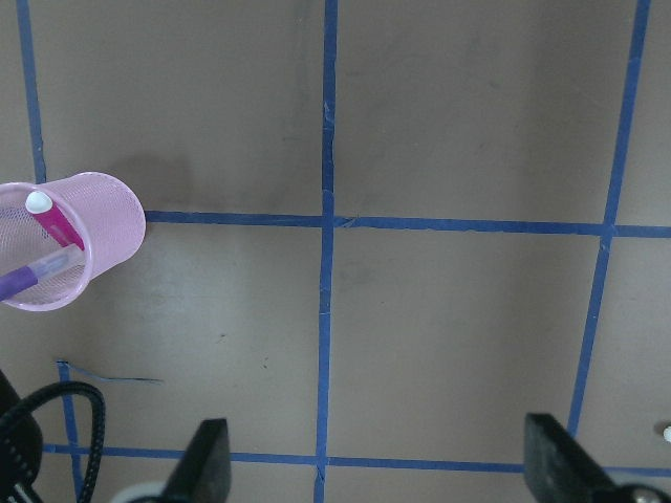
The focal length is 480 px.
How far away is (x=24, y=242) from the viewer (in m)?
0.377

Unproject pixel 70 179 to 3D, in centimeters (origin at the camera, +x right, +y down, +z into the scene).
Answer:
(-20.9, -5.3, 37.3)

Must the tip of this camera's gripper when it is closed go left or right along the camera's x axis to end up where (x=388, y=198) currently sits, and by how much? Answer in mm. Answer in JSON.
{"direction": "right", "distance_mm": 29}

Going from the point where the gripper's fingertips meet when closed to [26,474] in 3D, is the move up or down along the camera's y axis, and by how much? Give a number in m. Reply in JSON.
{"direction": "down", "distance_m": 0.073}

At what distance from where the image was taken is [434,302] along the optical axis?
436 millimetres

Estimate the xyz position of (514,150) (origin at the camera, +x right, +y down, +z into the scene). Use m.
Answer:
(0.143, -0.081, 0.401)

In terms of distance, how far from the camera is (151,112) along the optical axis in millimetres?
398

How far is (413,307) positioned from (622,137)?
0.223 metres

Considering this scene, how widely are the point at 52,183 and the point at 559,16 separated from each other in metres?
0.397

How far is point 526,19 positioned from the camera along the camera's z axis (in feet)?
1.229

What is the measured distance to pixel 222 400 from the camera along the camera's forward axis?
1.528ft

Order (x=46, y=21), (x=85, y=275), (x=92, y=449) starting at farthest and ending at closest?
(x=92, y=449) → (x=46, y=21) → (x=85, y=275)

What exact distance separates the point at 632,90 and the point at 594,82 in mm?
31

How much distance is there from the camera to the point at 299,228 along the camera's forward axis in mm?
421

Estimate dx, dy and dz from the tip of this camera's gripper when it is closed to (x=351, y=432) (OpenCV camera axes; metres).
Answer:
(-0.001, 0.119, 0.312)

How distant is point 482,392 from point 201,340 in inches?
10.57

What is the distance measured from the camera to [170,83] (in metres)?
0.392

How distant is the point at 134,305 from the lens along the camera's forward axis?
0.442 meters

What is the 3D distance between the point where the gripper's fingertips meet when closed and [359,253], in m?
0.272

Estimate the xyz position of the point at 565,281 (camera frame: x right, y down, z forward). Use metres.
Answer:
(0.198, 0.029, 0.429)

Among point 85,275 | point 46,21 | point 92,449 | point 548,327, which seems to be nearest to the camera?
point 85,275

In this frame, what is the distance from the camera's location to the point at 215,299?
1.441ft

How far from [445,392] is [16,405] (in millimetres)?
342

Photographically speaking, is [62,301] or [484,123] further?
[484,123]

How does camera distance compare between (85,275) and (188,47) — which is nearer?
(85,275)

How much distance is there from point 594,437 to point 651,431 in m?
0.054

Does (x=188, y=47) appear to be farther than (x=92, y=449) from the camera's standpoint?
No
